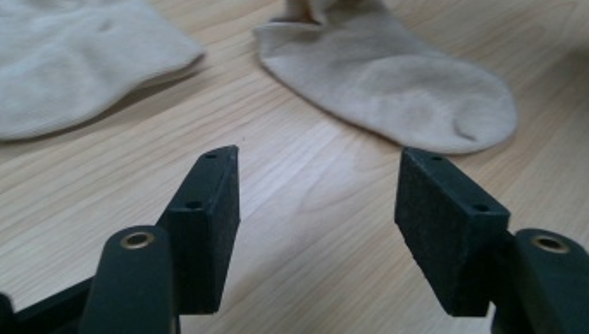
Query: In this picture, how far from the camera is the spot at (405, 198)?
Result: 95 mm.
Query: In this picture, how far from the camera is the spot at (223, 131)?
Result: 155 mm.
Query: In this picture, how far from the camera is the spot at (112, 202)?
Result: 131 mm.
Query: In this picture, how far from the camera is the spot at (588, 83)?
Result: 204 mm.
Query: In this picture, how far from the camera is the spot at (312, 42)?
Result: 194 mm.
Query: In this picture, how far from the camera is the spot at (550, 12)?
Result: 242 mm.
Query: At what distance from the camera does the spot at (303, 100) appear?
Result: 170 mm.
